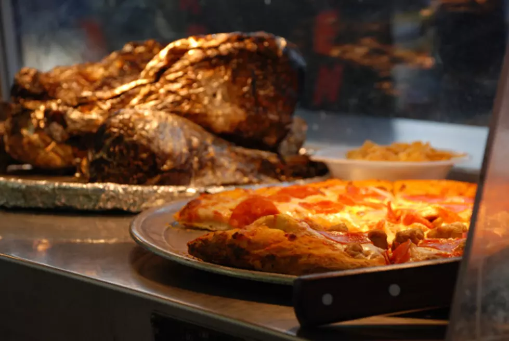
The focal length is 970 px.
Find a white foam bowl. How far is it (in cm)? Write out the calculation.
Position in the image: (381, 167)
Edge pixels: (311, 157), (467, 159)
Size in pixels = sqrt((467 - 311)^2 + (159 - 157)^2) = 156 px
Physical size ≈ 18.1 cm
Depth = focal length * physical size / size in pixels = 970 * 18.1 / 156 = 112.5 cm
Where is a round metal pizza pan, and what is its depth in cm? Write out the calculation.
Position in the image: (177, 240)
Edge pixels: (133, 220), (290, 284)
Size in pixels = sqrt((290 - 133)^2 + (284 - 220)^2) = 170 px
Physical size ≈ 15.2 cm
Depth = focal length * physical size / size in pixels = 970 * 15.2 / 170 = 86.7 cm
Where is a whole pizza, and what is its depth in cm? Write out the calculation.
Position in the image: (331, 225)
Edge pixels: (179, 223), (470, 214)
Size in pixels = sqrt((470 - 179)^2 + (223 - 214)^2) = 291 px
Physical size ≈ 26.1 cm
Depth = focal length * physical size / size in pixels = 970 * 26.1 / 291 = 87.0 cm
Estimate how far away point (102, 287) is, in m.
0.790
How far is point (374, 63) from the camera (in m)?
1.328
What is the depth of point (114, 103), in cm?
116.9
